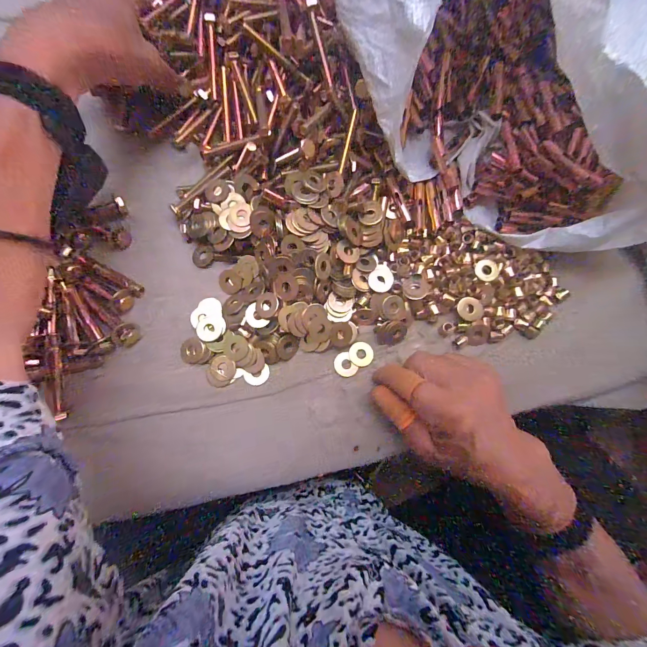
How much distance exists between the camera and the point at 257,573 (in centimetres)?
20.2

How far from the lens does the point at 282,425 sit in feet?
0.861

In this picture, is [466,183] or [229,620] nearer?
[229,620]

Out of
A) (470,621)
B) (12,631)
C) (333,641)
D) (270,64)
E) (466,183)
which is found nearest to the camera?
(12,631)

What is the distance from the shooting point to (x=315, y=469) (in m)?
0.259

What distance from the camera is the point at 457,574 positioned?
0.842 ft

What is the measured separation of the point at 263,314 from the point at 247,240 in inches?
2.58

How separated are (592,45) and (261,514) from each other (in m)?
0.386

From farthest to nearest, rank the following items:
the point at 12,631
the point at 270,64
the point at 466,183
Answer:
the point at 466,183, the point at 270,64, the point at 12,631

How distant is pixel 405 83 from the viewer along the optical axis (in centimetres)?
20.8

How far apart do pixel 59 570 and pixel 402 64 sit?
1.021 ft

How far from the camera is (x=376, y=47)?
0.212 m

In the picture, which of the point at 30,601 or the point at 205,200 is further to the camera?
the point at 205,200

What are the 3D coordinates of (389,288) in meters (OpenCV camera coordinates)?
(0.057, -0.030, 0.267)

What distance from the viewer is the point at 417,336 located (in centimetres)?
27.6

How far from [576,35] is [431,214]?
13.0cm

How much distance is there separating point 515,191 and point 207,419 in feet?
1.085

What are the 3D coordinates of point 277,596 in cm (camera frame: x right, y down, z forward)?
(-2.5, 14.8, 16.8)

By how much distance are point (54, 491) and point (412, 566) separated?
236mm

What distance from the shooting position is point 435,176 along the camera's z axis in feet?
0.927

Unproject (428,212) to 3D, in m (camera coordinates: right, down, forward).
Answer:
(0.094, -0.099, 0.278)

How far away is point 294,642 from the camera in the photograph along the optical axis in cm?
15.8

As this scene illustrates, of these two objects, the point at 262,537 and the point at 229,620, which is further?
the point at 262,537
